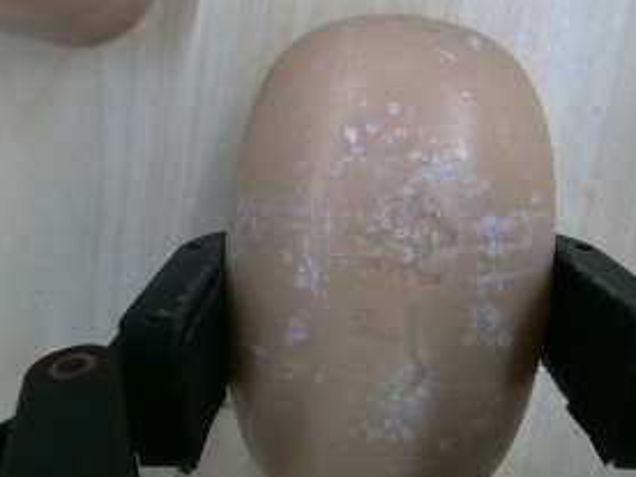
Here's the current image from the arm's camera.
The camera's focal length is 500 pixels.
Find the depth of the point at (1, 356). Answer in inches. Maybe 5.2 in.
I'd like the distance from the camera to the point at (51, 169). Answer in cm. It's 12.7 cm away.
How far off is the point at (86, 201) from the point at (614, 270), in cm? Straight line: 11.7 cm.
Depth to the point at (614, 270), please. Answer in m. 0.079 m from the camera.
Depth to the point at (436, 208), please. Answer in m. Its depth is about 0.071 m.
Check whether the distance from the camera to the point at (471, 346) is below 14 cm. Yep
